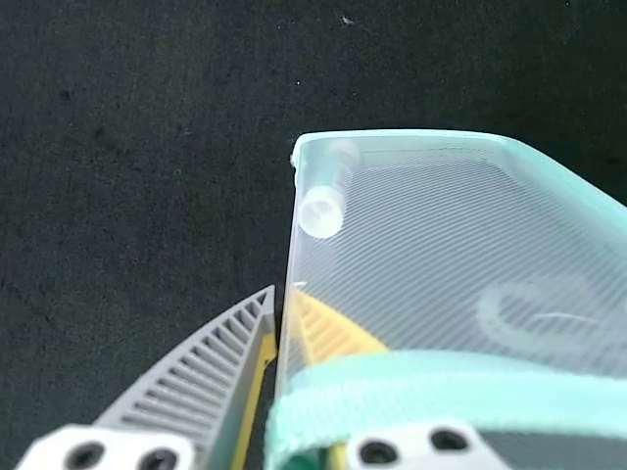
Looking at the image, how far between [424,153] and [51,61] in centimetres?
19.8

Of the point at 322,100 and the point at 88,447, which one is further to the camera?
the point at 322,100

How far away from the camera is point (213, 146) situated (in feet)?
0.769

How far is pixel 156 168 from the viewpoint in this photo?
0.771ft

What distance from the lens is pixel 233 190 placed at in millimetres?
237

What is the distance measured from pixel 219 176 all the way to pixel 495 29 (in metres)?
0.162

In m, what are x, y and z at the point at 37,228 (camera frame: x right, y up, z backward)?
(-0.140, 0.000, -0.237)

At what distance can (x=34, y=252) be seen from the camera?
23.8cm

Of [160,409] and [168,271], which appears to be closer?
[160,409]

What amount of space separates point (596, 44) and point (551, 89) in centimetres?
3.3

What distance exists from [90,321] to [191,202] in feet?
0.279

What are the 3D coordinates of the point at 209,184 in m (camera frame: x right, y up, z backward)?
(-0.050, 0.024, -0.236)

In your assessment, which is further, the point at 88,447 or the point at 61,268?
the point at 61,268

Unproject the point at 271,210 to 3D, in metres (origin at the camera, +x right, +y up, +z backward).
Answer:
(-0.017, 0.010, -0.238)

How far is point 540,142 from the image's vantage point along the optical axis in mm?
235

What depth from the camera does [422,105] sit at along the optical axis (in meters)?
0.233

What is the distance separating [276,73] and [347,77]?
0.120ft

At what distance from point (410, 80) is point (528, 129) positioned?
67 millimetres

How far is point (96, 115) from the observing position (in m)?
0.232

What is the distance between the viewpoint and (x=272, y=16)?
0.753 feet

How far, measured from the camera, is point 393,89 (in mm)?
233
